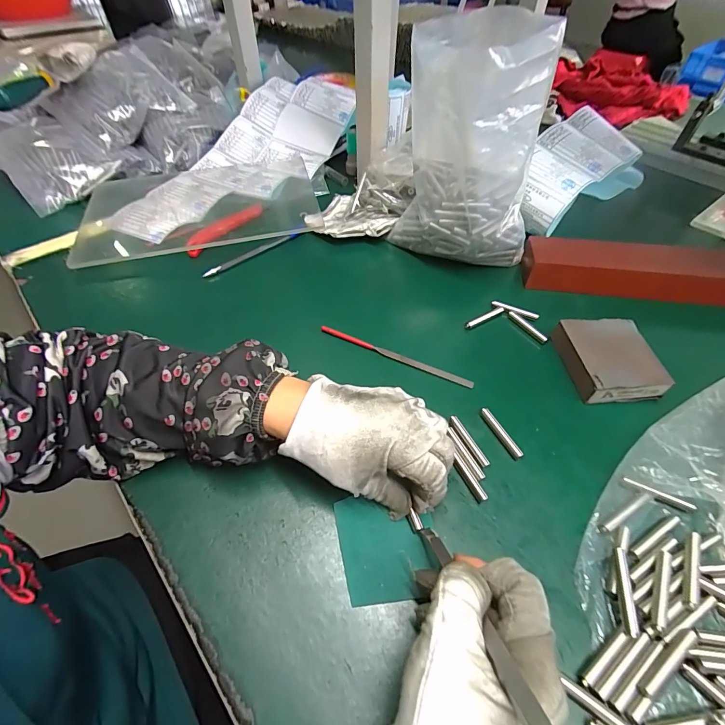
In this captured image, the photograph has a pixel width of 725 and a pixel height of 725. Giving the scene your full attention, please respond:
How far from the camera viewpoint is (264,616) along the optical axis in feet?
0.777

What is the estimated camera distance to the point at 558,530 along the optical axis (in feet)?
0.892

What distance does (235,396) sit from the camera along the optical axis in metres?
0.250

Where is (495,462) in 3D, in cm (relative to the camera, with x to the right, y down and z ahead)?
(10.5, 7.8, 30.4)

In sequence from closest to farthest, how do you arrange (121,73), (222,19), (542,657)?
(542,657) < (121,73) < (222,19)

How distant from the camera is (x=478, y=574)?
0.651ft

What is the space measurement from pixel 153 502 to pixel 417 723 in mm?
219

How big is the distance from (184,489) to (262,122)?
1.954 ft

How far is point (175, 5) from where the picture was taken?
58.47 inches

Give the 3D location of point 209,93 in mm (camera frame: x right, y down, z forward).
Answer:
(-289, -507, 727)

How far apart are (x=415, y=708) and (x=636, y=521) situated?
0.207m

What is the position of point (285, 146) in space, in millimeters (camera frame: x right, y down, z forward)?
(-126, -352, 627)

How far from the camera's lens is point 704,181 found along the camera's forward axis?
1.962 ft

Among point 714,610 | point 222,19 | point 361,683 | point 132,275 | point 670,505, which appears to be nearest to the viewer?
point 361,683

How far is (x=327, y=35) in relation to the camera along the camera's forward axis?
123.2 centimetres

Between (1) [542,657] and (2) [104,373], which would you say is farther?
(2) [104,373]

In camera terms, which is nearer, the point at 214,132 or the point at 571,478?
the point at 571,478

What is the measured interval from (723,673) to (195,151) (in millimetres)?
808

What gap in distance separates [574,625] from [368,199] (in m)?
0.488

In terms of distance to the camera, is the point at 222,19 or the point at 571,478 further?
the point at 222,19

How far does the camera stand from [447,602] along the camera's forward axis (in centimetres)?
17.8

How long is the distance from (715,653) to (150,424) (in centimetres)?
37.4

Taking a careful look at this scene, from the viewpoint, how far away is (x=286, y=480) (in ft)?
0.960
